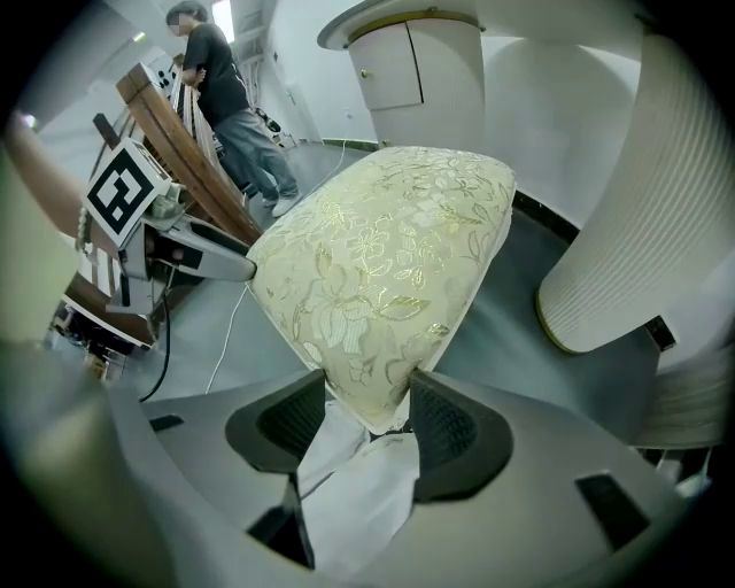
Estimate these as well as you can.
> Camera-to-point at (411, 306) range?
10.3 cm
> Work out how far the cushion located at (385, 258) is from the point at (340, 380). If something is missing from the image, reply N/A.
8.4 cm
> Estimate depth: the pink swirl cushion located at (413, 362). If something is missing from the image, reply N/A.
N/A
